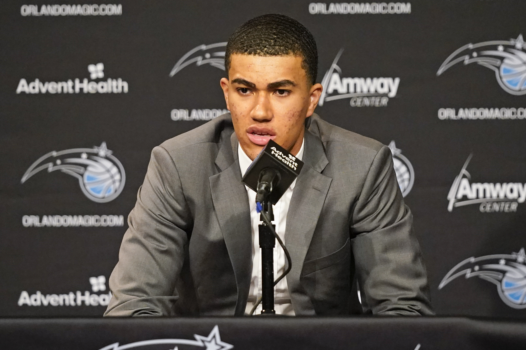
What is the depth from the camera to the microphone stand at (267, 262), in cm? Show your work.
Edge pixels: (267, 224), (267, 313)
Real span across the line of sight ~ 21.1 cm
Span in the image = 313 - 224 = 89 px
Focal length ~ 3420 px
Depth = focal length * real span / span in the image = 3420 * 21.1 / 89 = 810.8 cm
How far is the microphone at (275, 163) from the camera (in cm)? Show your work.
Edge pixels: (292, 154), (255, 201)
Real span across the line of sight ~ 14.4 cm
Span in the image = sqrt((292 - 255)**2 + (201 - 154)**2) = 60 px
Depth = focal length * real span / span in the image = 3420 * 14.4 / 60 = 820.8 cm
